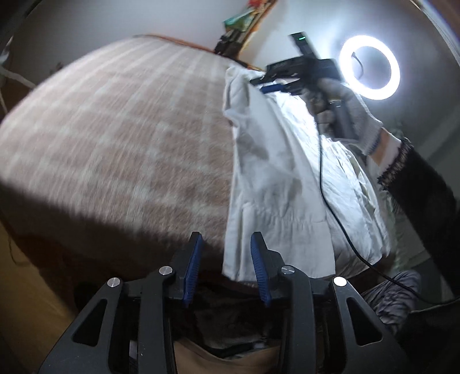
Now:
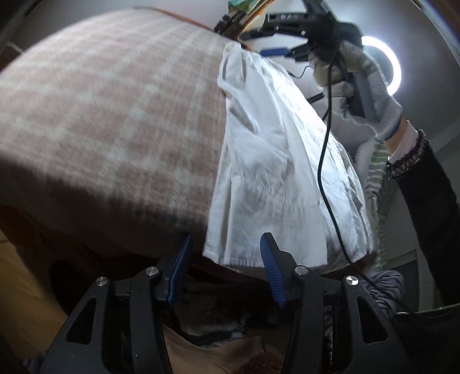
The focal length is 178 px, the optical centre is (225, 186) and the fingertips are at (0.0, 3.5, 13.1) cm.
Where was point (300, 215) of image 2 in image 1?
[309, 231]
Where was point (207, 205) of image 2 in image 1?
[222, 231]
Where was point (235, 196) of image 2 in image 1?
[247, 221]
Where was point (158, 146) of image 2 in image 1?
[176, 182]
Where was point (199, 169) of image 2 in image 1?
[213, 200]
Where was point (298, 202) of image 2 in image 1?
[306, 219]
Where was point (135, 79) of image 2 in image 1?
[147, 117]
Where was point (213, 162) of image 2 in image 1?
[225, 192]
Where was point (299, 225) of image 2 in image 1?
[308, 240]
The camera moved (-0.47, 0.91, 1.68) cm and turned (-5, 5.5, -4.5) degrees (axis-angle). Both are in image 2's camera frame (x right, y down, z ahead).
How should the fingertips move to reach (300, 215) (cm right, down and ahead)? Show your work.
Match in image 1: (309, 231)
Lens distortion: too large to triangulate
Estimated depth ~ 15.6 cm
Right of the camera ~ 7.1 cm
Down from the camera ~ 2.8 cm
From the fingertips = (right, down, depth) - fingertips = (7.1, 2.8, 15.6) - (0.0, 3.5, 13.1) = (7.1, -0.7, 2.5) cm
Between the fingers? no
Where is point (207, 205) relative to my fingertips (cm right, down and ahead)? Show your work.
Match in image 1: (222, 231)
Lens distortion: small
With the camera's turn undone = (222, 231) rotated by (5, -5.5, 4.5) degrees = (202, 214)
Disparity in y = 214 - 205 = 9 px, too small to triangulate
Estimated depth ~ 11.4 cm
Right of the camera = (x - centre x) * depth / focal length = (207 - 225) * 11.4 / 178 = -1.2 cm
Down from the camera = (y - centre y) * depth / focal length = (205 - 186) * 11.4 / 178 = 1.2 cm
From the fingertips = (right, down, depth) - fingertips = (-1.2, 1.2, 11.4) - (0.0, 3.5, 13.1) = (-1.2, -2.3, -1.7) cm
Between the fingers? no
